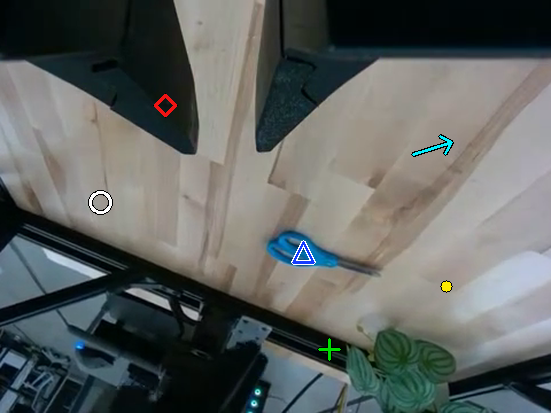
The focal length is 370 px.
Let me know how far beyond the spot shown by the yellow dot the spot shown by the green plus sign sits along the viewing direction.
18cm.
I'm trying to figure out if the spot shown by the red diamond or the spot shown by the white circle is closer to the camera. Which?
The spot shown by the red diamond.
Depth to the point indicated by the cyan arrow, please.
26cm.
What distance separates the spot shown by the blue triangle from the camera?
40cm.
